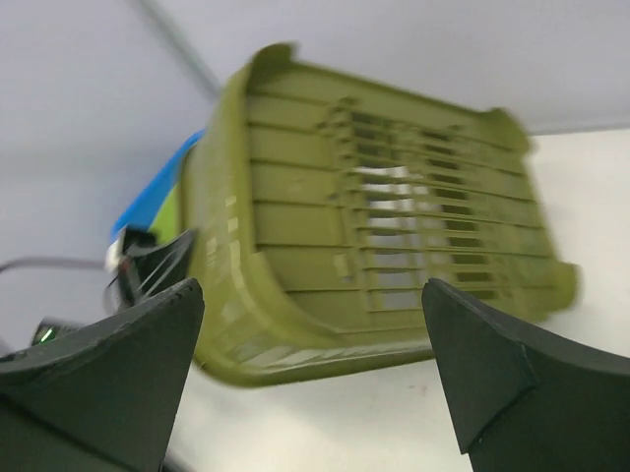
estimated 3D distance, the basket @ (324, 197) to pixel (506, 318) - 20.0cm
